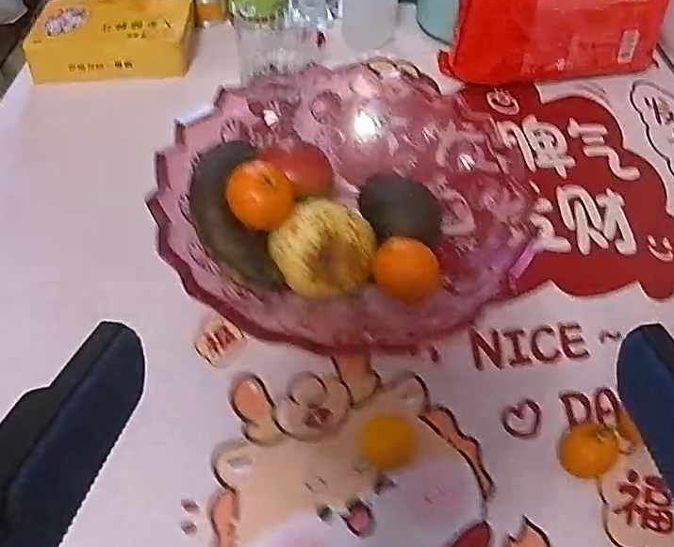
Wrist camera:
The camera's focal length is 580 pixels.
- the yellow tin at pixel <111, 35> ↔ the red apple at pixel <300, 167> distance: 0.283 m
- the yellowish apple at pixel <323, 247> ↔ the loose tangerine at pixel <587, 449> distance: 0.216 m
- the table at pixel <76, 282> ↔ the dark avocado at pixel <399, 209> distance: 0.251 m
